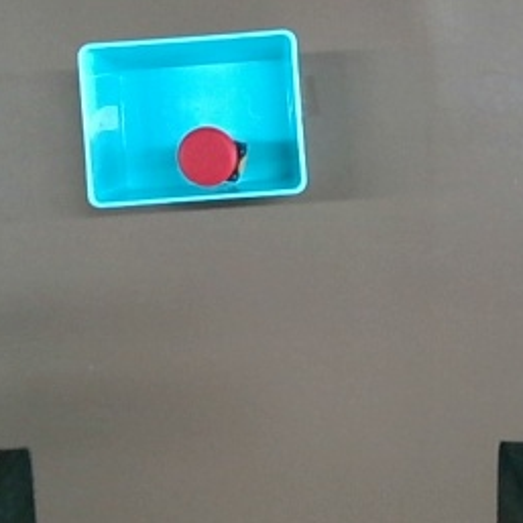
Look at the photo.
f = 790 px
From the camera, how far is the red button? Answer: Approximately 51 cm.
will need to grip the red button, how wide is it Answer: Approximately 4 cm.
